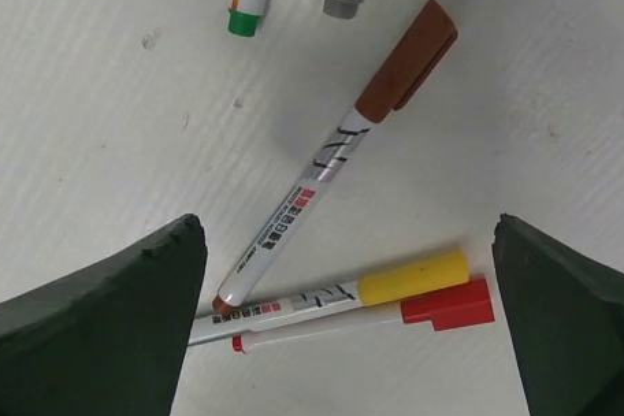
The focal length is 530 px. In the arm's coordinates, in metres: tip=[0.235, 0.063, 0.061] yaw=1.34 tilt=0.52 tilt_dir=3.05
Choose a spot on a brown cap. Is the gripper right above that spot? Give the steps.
Brown cap: at (430, 36)
Spot straight below the gripper: (360, 168)
Offset right in the picture ≈ 0.022 m
Offset up in the picture ≈ 0.048 m
Picture right, in the arm's axes = (cos(yaw), sin(yaw)) = (cos(1.34), sin(1.34)) = (0.229, 0.973)
Picture up, in the arm's axes = (-sin(yaw), cos(yaw)) = (-0.973, 0.229)
Move = offset right × picture right + offset up × picture up = 0.022 × (0.229, 0.973) + 0.048 × (-0.973, 0.229) = (-0.042, 0.032) m
New position = tip + move = (0.235, 0.063) + (-0.042, 0.032) = (0.193, 0.095) m
Length of the move = √((-0.042)² + 0.032²) = 0.053 m
Lined up (within 0.02 m)? 0.053 ≥ 0.02, so no
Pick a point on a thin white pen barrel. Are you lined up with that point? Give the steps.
Thin white pen barrel: at (342, 144)
Spot straight below the gripper: (360, 168)
Offset right in the picture ≈ -0.006 m
Offset up in the picture ≈ 0.010 m
Picture right, in the arm's axes = (cos(yaw), sin(yaw)) = (cos(1.34), sin(1.34)) = (0.229, 0.973)
Picture up, in the arm's axes = (-sin(yaw), cos(yaw)) = (-0.973, 0.229)
Move = offset right × picture right + offset up × picture up = -0.006 × (0.229, 0.973) + 0.010 × (-0.973, 0.229) = (-0.011, -0.004) m
New position = tip + move = (0.235, 0.063) + (-0.011, -0.004) = (0.224, 0.059) m
Length of the move = √((-0.011)² + (-0.004)²) = 0.012 m
Lined up (within 0.02 m)? 0.012 < 0.02, so yes
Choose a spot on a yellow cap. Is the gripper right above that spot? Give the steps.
Yellow cap: at (442, 271)
Spot straight below the gripper: (360, 168)
Offset right in the picture ≈ 0.030 m
Offset up in the picture ≈ -0.037 m
Picture right, in the arm's axes = (cos(yaw), sin(yaw)) = (cos(1.34), sin(1.34)) = (0.229, 0.973)
Picture up, in the arm's axes = (-sin(yaw), cos(yaw)) = (-0.973, 0.229)
Move = offset right × picture right + offset up × picture up = 0.030 × (0.229, 0.973) + (-0.037) × (-0.973, 0.229) = (0.043, 0.021) m
New position = tip + move = (0.235, 0.063) + (0.043, 0.021) = (0.278, 0.084) m
Length of the move = √(0.043² + 0.021²) = 0.048 m
Lined up (within 0.02 m)? 0.048 ≥ 0.02, so no
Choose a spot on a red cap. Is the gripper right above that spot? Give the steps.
Red cap: at (464, 305)
Spot straight below the gripper: (360, 168)
Offset right in the picture ≈ 0.039 m
Offset up in the picture ≈ -0.049 m
Picture right, in the arm's axes = (cos(yaw), sin(yaw)) = (cos(1.34), sin(1.34)) = (0.229, 0.973)
Picture up, in the arm's axes = (-sin(yaw), cos(yaw)) = (-0.973, 0.229)
Move = offset right × picture right + offset up × picture up = 0.039 × (0.229, 0.973) + (-0.049) × (-0.973, 0.229) = (0.057, 0.027) m
New position = tip + move = (0.235, 0.063) + (0.057, 0.027) = (0.292, 0.090) m
Length of the move = √(0.057² + 0.027²) = 0.063 m
Lined up (within 0.02 m)? 0.063 ≥ 0.02, so no
